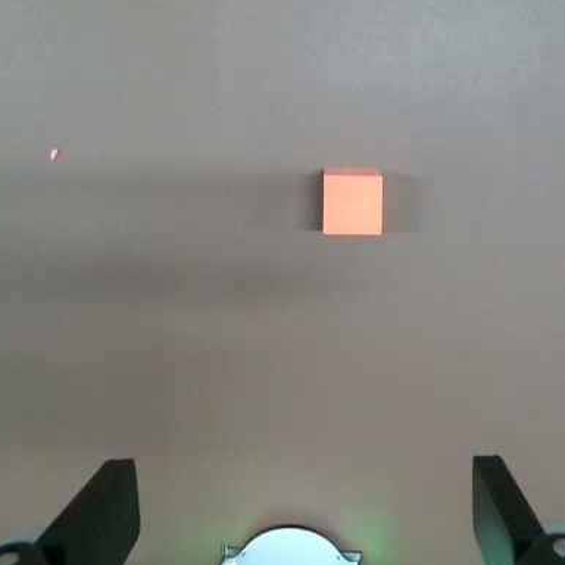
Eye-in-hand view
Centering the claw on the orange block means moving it 2.2 cm right and 8.1 cm up.
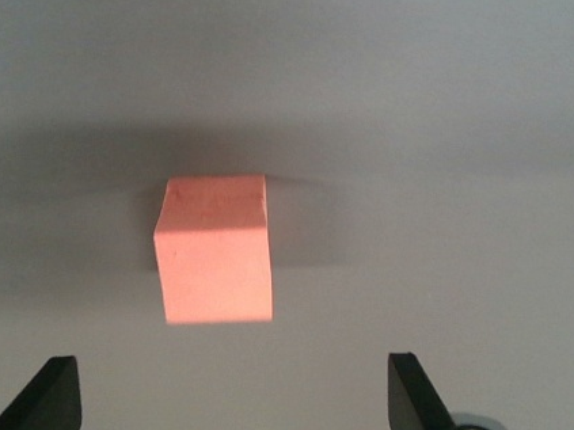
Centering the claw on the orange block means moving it 2.0 cm left and 1.4 cm up.
